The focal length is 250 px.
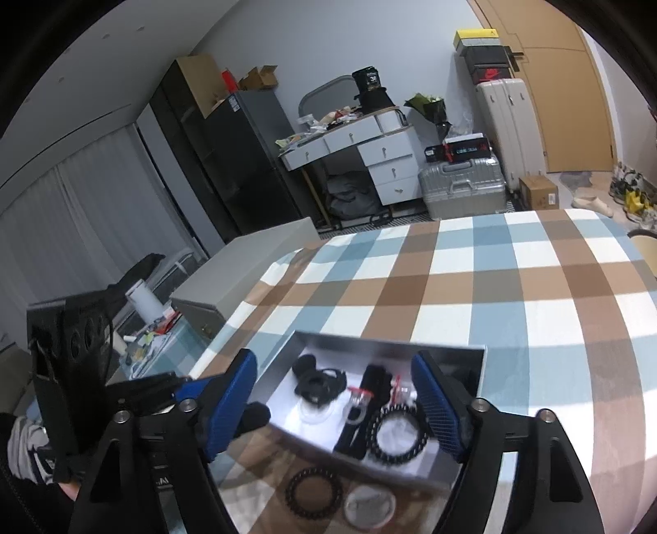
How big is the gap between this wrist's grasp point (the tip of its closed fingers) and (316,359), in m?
0.143

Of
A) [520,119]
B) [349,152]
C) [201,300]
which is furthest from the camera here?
[349,152]

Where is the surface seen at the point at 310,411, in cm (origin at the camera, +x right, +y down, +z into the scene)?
(-2.6, 12.9, 23.5)

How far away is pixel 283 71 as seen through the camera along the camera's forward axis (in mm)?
1613

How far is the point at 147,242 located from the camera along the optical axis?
8.565 feet

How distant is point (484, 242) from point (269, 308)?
1.255 ft

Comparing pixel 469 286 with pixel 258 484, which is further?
pixel 469 286

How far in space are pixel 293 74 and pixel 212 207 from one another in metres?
1.680

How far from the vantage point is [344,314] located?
348 mm

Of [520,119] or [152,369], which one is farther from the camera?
[520,119]

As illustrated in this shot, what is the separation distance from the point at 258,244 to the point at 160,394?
56.6 centimetres

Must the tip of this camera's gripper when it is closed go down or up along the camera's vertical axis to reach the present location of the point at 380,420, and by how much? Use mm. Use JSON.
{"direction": "down", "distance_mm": 73}

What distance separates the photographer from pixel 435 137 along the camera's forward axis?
1540mm

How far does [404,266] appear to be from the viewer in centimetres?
38.1

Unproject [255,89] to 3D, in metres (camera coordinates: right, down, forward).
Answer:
(-0.715, -1.742, 1.665)

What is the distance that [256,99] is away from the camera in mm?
1617

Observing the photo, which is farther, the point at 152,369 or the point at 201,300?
the point at 152,369

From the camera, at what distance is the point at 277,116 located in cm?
183.0

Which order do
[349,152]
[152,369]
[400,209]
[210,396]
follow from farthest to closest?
[349,152] → [400,209] → [152,369] → [210,396]

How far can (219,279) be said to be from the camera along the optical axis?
58.3cm

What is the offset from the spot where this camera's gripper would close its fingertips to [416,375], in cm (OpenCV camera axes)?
(3.7, 0.5, -2.0)

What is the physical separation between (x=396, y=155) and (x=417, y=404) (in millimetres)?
1578

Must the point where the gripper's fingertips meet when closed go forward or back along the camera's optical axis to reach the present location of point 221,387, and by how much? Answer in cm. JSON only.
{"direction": "back", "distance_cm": 4.7}

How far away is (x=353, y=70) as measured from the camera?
4.729 feet

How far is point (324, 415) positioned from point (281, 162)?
6.610ft

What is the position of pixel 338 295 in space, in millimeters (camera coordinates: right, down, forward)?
(4, 16, 392)

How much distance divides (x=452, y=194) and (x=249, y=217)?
1.912 metres
